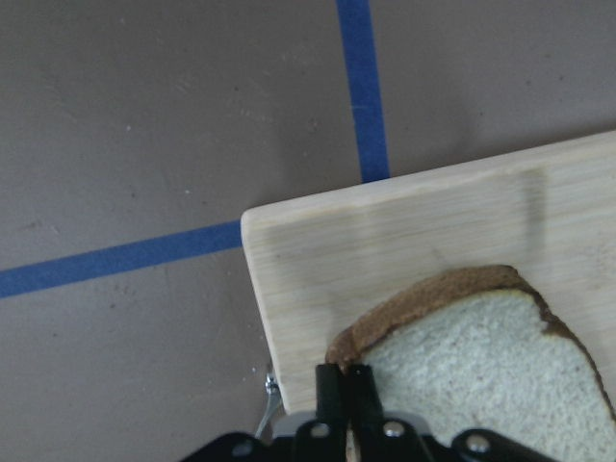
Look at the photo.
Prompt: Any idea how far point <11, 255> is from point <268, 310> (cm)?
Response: 8.8 cm.

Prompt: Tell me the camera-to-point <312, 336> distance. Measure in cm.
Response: 15.7 cm.

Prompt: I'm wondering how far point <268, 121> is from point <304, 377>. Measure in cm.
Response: 9.1 cm.

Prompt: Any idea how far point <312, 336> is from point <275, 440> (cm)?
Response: 4.5 cm.

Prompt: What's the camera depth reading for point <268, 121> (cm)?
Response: 14.4 cm.

